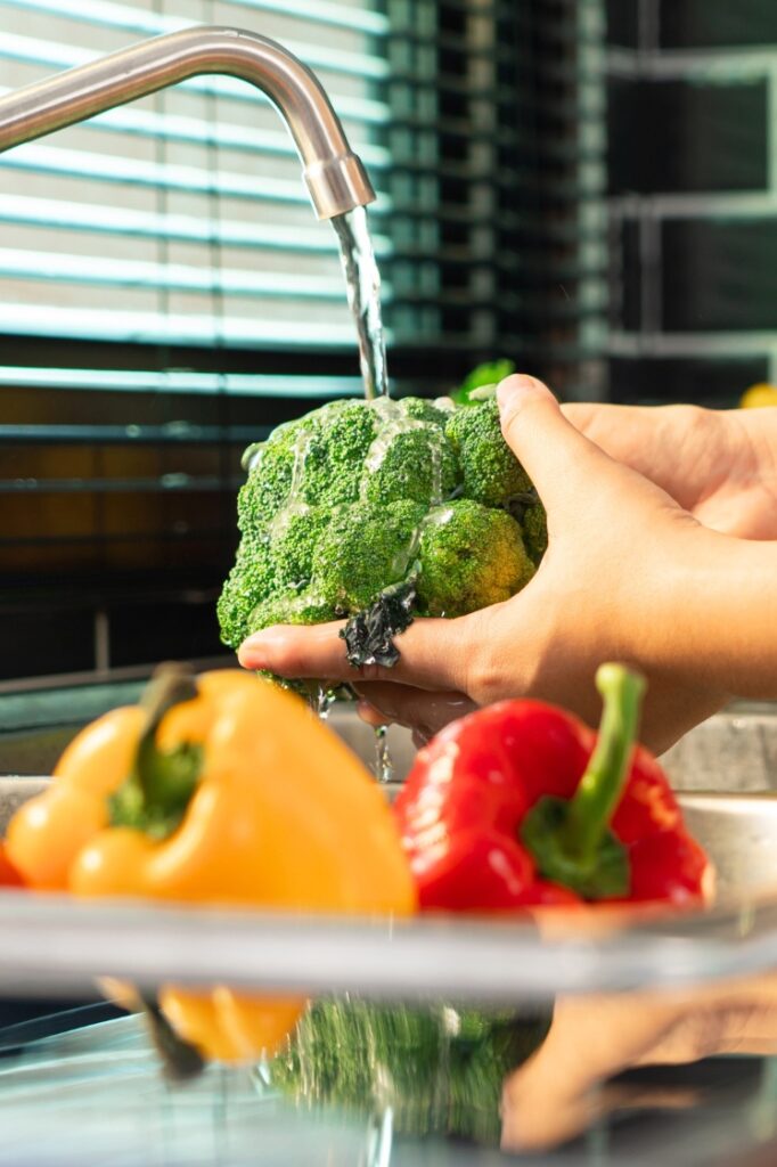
the red bell pepper at column 546, row 811 depth estimate ... 674 mm
the green broccoli floret at column 379, row 515 range from camera ... 1010 mm
pixel column 65, row 104 or pixel column 262, row 762 in front ... Pixel column 262, row 762
pixel column 435, row 881 depth (from camera) ... 664 mm
pixel column 603, row 774 camera depth ... 648 mm
